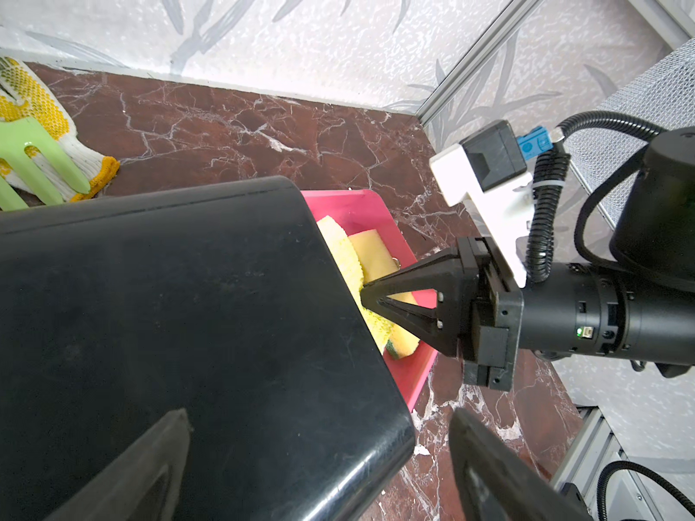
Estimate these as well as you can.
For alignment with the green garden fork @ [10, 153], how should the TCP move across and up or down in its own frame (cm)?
It's 28.6 cm left and 4.8 cm up in the gripper's frame.
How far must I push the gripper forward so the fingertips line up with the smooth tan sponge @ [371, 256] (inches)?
Approximately 7.9 in.
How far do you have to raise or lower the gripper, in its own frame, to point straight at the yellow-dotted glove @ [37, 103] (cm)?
Move the gripper 8.6 cm up.
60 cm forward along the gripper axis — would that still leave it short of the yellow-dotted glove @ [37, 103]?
No.
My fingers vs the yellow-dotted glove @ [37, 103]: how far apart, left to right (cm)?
Best guess: 29.2 cm left.
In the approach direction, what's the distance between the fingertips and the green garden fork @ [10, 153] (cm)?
That'd be 22.3 cm.
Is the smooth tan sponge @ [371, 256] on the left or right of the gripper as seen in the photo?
Confirmed: right.
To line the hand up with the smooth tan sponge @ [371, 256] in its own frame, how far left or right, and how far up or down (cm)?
You'd move 5.5 cm right and 4.2 cm down.
